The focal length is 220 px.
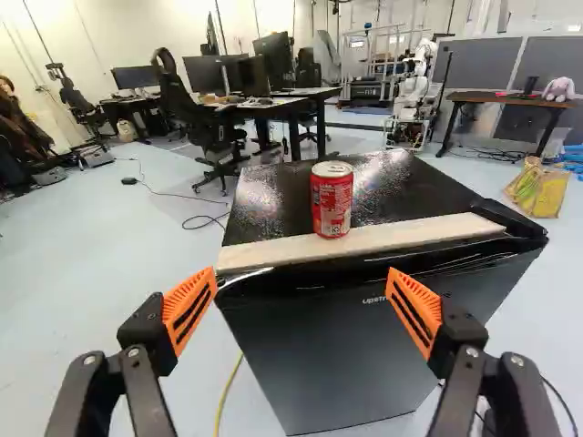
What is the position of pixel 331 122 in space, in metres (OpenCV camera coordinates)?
(0.650, -2.228, 4.471)

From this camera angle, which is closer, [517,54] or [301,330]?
[301,330]

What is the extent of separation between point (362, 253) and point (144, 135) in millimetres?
5848

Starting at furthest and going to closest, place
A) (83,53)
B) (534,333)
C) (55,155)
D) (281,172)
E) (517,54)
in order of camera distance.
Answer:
(83,53) > (55,155) > (517,54) > (534,333) > (281,172)

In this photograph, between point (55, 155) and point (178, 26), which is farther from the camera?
point (178, 26)

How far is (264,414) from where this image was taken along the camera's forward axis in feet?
2.56

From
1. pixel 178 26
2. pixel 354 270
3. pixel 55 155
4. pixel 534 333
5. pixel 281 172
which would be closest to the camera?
pixel 354 270

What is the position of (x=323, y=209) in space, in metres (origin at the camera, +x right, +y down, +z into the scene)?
(0.033, -0.028, 0.299)

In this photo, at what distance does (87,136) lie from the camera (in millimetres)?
4575

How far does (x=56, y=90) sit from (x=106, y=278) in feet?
17.14

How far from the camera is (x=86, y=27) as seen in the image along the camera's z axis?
3712 mm

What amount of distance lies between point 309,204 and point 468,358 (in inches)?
13.78

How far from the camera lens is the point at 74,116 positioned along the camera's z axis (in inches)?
167.88

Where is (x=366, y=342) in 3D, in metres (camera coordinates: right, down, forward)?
(0.119, 0.200, 0.385)

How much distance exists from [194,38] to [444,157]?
5.91 m

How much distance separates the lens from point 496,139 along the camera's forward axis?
2624 millimetres

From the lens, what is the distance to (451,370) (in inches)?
3.81

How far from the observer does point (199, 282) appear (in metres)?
0.16

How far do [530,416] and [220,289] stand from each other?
0.28 metres

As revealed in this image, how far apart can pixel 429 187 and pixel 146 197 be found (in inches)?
106.55

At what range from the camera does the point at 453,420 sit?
0.257ft

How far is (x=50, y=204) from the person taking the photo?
241.0 cm
